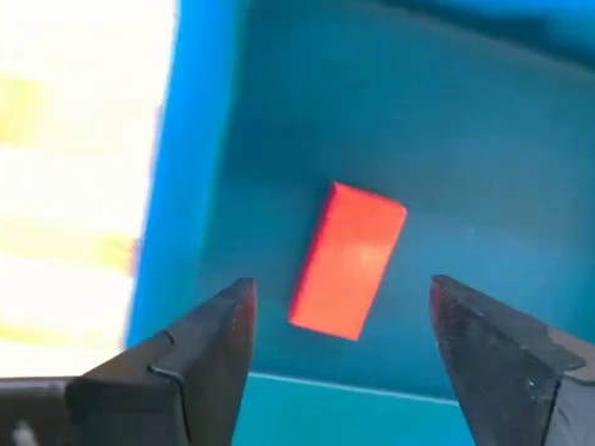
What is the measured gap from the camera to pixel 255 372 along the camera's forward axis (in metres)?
0.195

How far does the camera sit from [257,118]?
0.166 meters

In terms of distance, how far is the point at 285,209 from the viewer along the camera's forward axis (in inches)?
6.96

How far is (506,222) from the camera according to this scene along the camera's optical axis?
0.187 meters

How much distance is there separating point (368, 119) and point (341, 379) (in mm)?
127

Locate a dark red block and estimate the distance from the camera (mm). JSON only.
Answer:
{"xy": [347, 262], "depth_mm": 167}

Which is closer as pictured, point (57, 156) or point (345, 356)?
point (57, 156)

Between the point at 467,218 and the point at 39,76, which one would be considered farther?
the point at 467,218

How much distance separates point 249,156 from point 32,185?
91mm

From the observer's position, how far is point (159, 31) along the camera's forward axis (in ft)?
0.521

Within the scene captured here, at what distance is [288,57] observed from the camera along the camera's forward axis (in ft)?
0.528

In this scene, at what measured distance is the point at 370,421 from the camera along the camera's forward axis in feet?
0.682

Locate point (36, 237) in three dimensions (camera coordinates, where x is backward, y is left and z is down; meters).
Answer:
(-0.173, 0.111, 0.006)

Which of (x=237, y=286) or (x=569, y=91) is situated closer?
(x=237, y=286)

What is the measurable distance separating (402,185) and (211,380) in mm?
132

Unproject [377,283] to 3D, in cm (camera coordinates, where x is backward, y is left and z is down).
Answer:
(-17.1, -3.4, 2.6)

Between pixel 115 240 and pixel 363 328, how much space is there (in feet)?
0.398

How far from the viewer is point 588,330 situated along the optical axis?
207 millimetres
